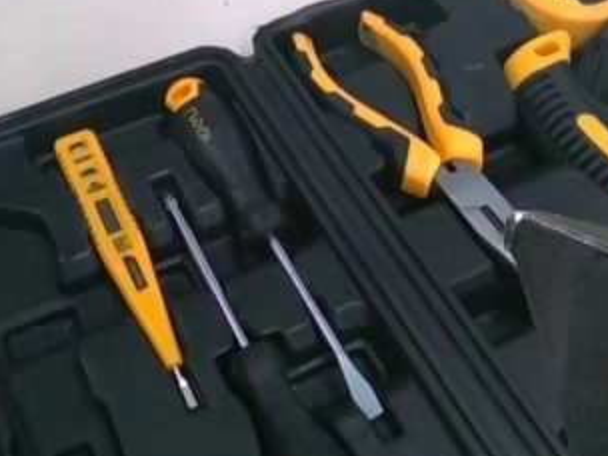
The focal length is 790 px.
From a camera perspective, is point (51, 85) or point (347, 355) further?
point (51, 85)

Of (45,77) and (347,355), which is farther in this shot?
(45,77)

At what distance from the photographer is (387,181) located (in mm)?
300

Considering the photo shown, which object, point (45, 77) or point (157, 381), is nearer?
point (157, 381)

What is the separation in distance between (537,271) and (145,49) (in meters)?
0.277

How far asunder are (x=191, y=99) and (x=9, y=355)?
4.85 inches

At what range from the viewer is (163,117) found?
1.036 feet

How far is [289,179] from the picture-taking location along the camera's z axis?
0.292 metres

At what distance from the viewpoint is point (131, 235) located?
27.7 cm

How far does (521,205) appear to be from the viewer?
29.2 centimetres

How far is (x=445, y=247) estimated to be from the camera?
281 mm

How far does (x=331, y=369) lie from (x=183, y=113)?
0.389 ft

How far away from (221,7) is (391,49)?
0.282 feet

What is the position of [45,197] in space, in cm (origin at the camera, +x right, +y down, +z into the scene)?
(-9.8, -1.1, 28.7)

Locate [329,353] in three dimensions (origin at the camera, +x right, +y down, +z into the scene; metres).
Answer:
(0.007, 0.041, 0.262)

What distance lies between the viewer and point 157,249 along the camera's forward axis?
280 mm

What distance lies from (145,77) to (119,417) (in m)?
0.138

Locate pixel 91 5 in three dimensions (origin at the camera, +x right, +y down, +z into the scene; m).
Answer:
(-0.102, -0.107, 0.359)

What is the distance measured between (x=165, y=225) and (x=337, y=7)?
4.96 inches

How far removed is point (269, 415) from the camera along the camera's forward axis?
0.804 ft

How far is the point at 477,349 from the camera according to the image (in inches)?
10.08
